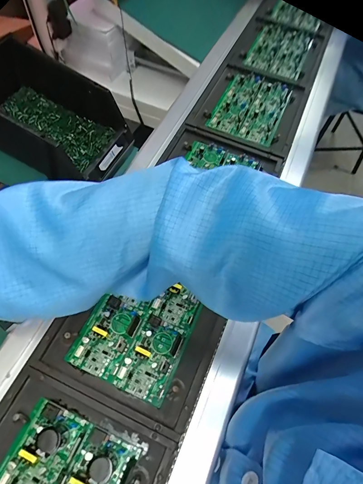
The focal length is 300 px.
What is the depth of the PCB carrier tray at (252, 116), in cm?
69.4
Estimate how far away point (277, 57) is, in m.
0.77
